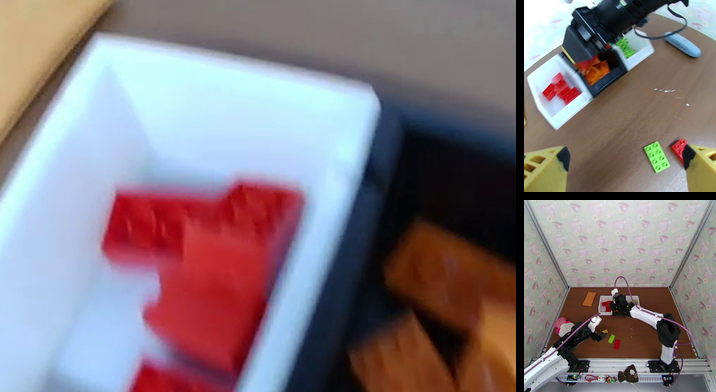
Using depth, how far is the point at 349,67 from the point at 398,37? -> Around 3.8 cm.
Using depth, how far is the point at 399,206 from the point at 478,203? -> Around 3.5 cm.
Using depth, how far is the point at 120,217 from the point at 241,58? -> Around 12.3 cm.
Which is farther out, the point at 478,203 or the point at 120,217? -> Probably the point at 120,217.
Determine whether the point at 398,37 is located at a distance greater than 74 cm from the camera. -> No
